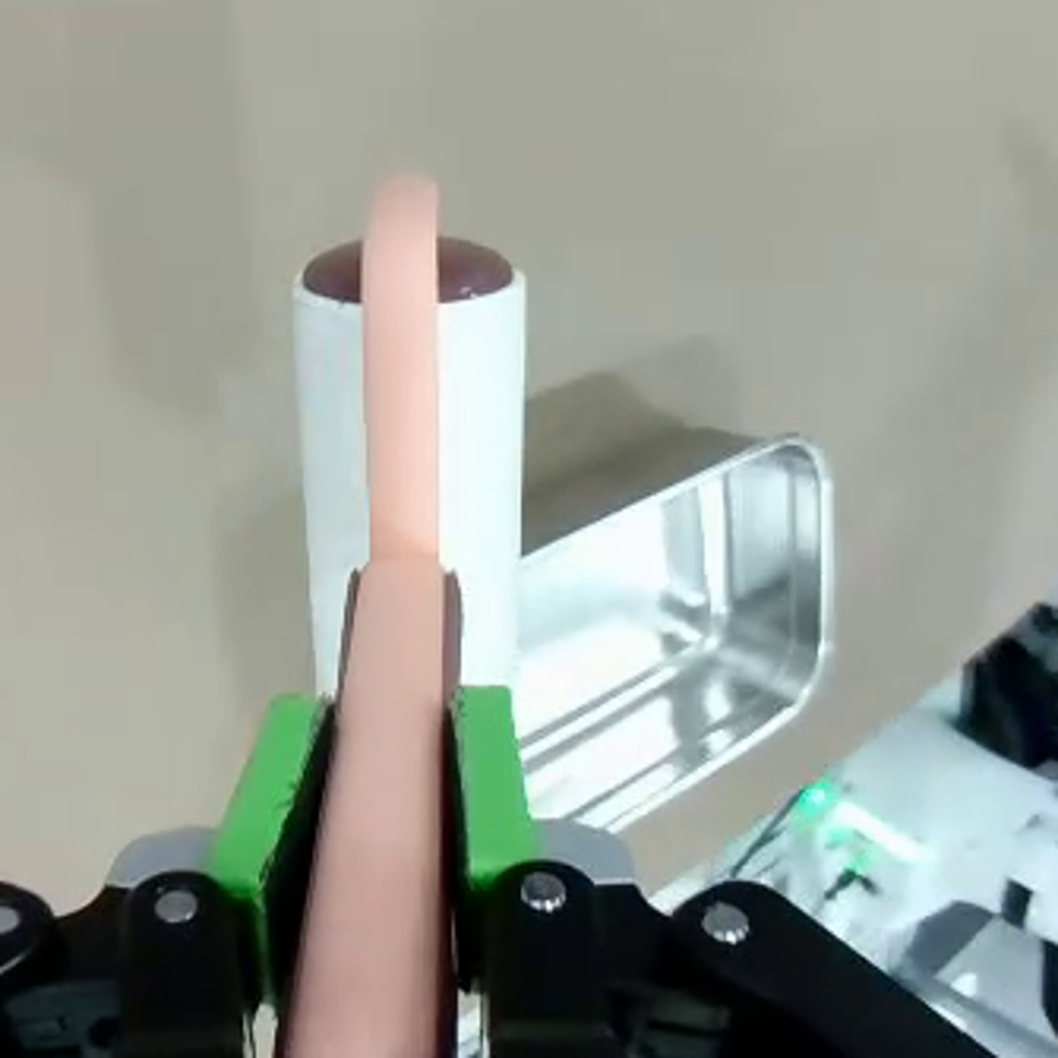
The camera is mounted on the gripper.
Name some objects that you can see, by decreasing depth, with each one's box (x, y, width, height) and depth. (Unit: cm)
- silver metal tray: [515, 430, 319, 397], 47.7 cm
- white cylindrical cup: [294, 237, 230, 458], 20.5 cm

